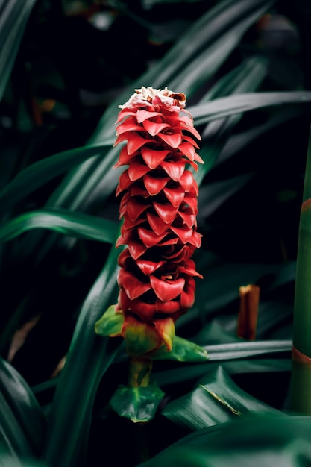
I'm curious how wide the flower stalk near (x=154, y=237) is.
Answer:
approximately 54mm
How wide should I open the fingers to get around the brown stem segment?
Answer:
approximately 16mm
How long is the flower stalk near (x=154, y=237) from one end to the other?
Answer:
approximately 221mm
